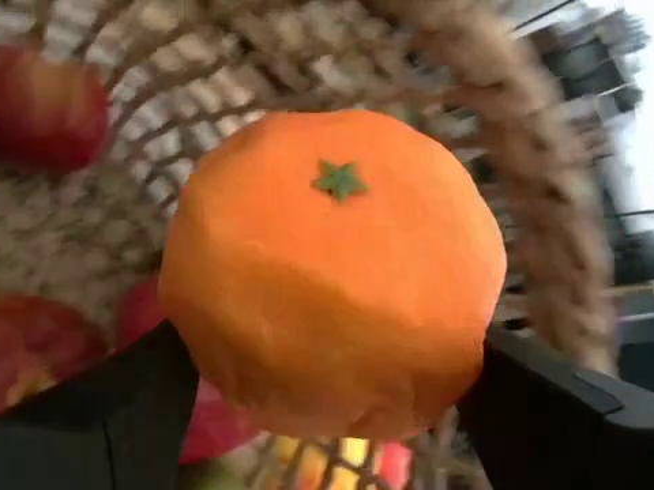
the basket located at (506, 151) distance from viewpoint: 16 centimeters
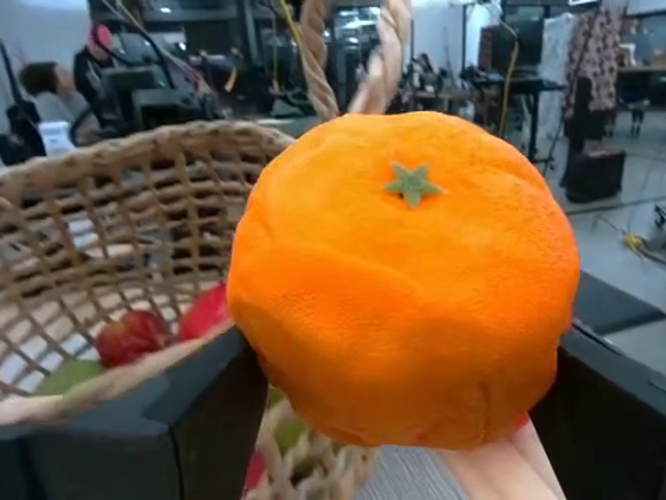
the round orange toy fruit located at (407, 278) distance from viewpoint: 8 centimeters
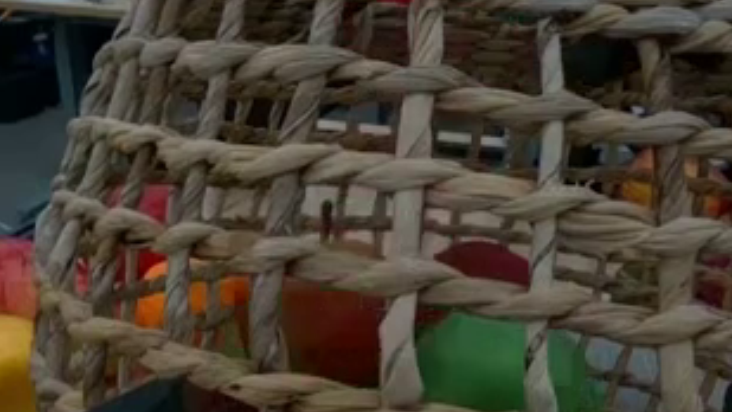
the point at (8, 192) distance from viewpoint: 329 centimeters
